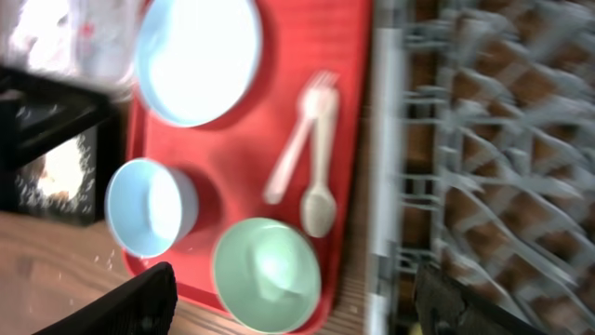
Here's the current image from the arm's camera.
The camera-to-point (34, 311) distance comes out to 514 millimetres.
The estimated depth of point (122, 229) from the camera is 378 millimetres.
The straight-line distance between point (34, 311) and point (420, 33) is 714 millimetres.
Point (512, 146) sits 257 millimetres from the camera.
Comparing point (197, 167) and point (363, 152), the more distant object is point (197, 167).
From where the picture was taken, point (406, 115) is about 287 millimetres away.
